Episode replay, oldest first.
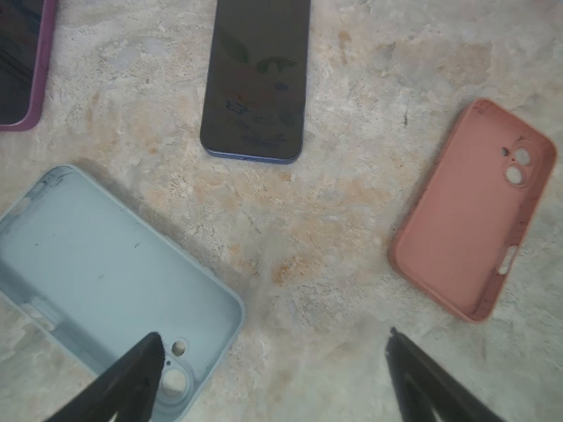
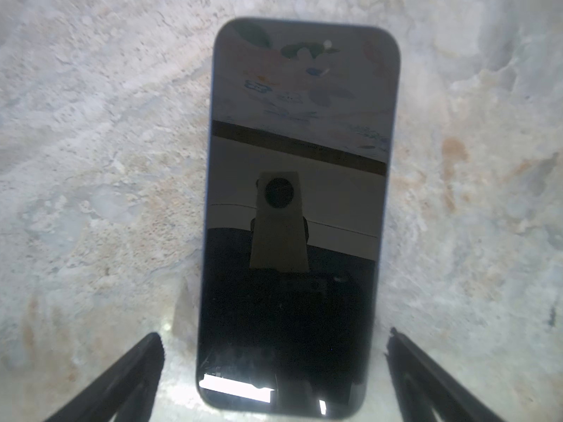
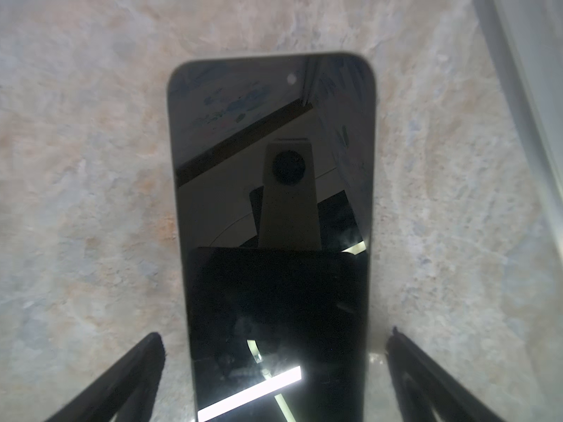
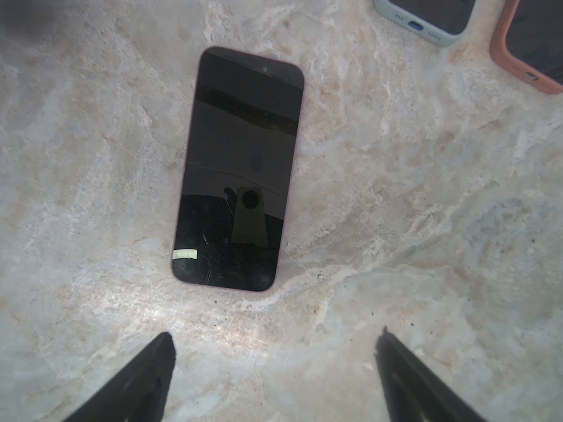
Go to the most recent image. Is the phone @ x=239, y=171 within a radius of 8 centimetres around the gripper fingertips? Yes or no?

No

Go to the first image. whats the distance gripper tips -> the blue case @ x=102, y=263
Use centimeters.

Approximately 12.1 centimetres.

